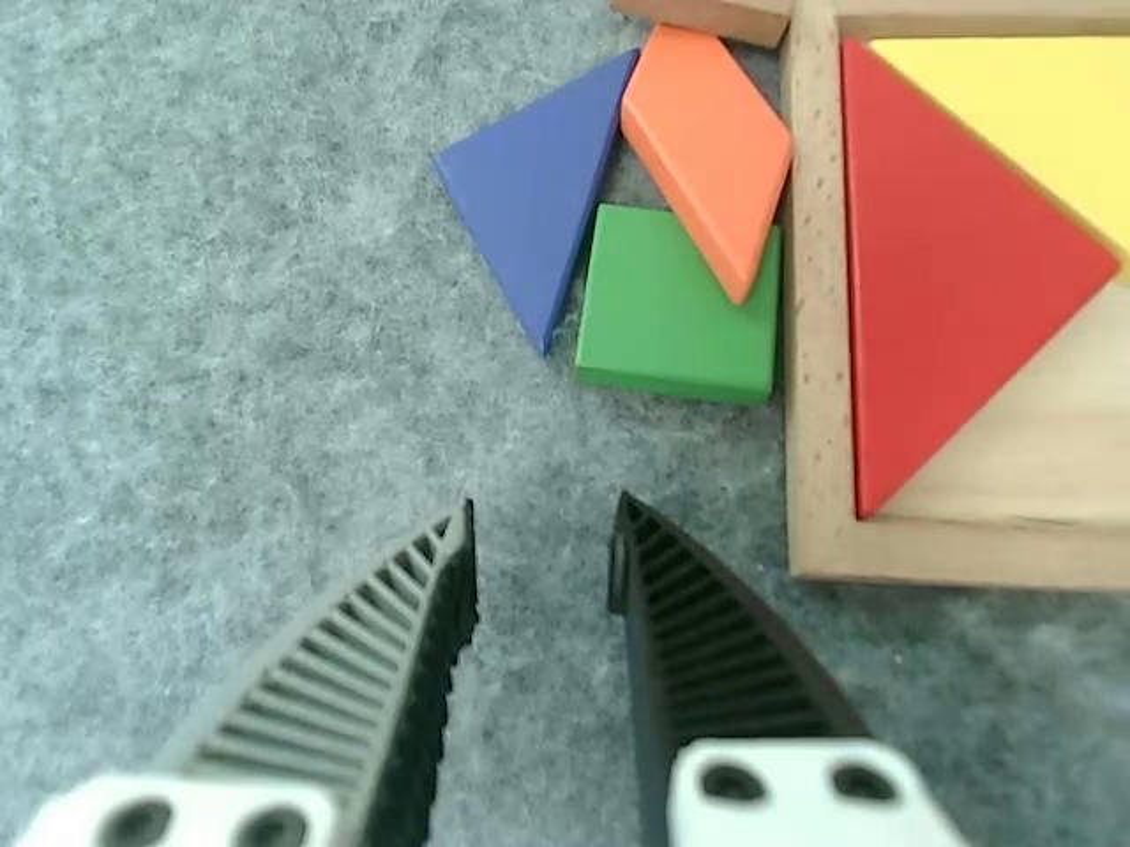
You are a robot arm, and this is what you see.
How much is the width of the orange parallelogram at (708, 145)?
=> It's about 0.025 meters across.
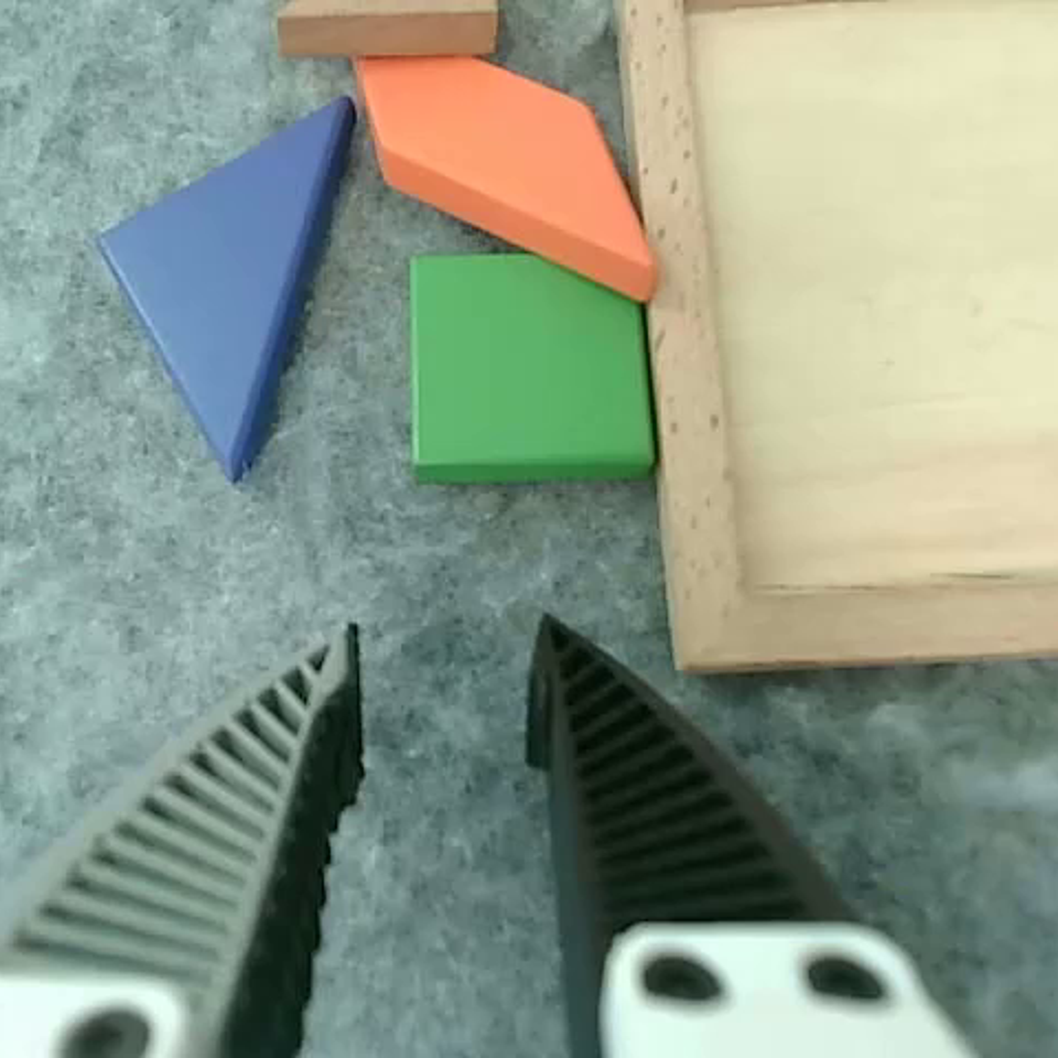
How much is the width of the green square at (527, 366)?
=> It's about 0.034 meters across.
